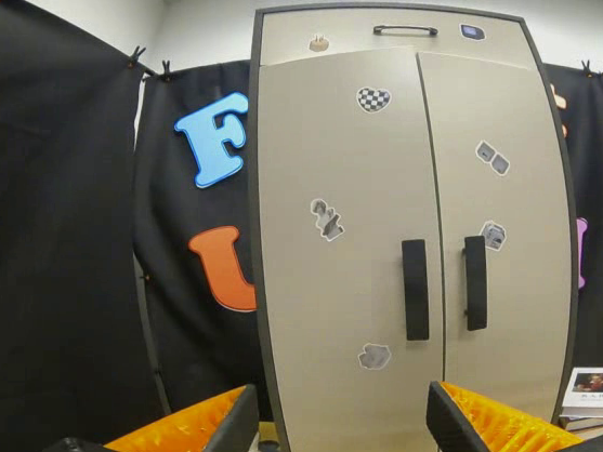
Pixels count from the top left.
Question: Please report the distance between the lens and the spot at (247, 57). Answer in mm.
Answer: 1353 mm.

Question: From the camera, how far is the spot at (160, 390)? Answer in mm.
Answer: 1250 mm.

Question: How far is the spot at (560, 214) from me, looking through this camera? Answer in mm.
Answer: 446 mm.

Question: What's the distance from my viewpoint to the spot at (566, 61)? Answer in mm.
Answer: 1001 mm.

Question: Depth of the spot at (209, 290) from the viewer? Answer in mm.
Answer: 1269 mm.

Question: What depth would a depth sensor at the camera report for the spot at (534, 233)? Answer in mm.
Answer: 447 mm.

